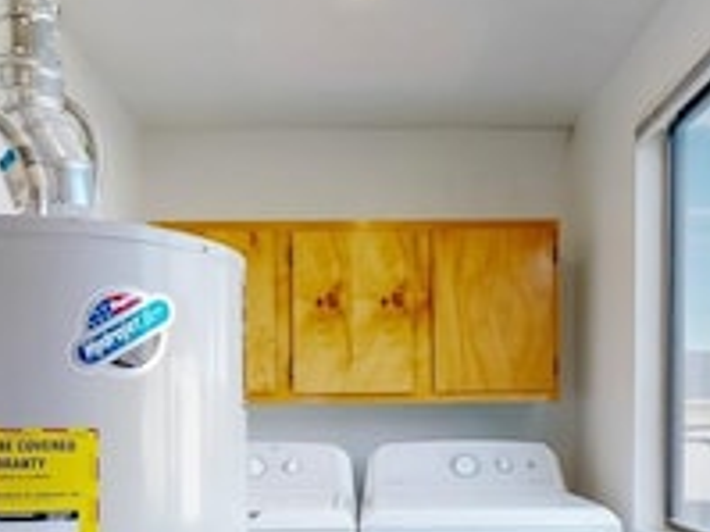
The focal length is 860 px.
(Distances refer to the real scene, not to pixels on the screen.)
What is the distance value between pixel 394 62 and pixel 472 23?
336 millimetres

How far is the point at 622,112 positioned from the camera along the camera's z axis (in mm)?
2791

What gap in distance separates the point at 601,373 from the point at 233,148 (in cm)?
162

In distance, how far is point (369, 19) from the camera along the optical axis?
2.53 m

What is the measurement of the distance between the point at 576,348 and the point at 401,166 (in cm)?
97

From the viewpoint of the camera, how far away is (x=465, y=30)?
8.54 feet

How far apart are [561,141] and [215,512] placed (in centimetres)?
268

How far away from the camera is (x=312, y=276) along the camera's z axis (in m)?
3.11

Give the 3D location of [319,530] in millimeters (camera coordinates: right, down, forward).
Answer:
(-95, 735, 2286)

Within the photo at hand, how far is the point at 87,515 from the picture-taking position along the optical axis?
99 cm

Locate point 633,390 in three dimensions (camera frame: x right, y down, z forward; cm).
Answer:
(83, 39, 253)

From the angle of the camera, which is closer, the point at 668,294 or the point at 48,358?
the point at 48,358

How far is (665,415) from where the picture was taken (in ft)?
8.20

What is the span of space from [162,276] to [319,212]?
2332mm

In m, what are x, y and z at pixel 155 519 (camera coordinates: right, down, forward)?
(-0.25, 0.32, 1.04)

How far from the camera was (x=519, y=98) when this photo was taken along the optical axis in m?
3.13

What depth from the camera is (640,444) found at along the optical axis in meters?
2.48

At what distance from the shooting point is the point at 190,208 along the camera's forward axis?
341 centimetres

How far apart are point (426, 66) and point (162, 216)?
119 centimetres
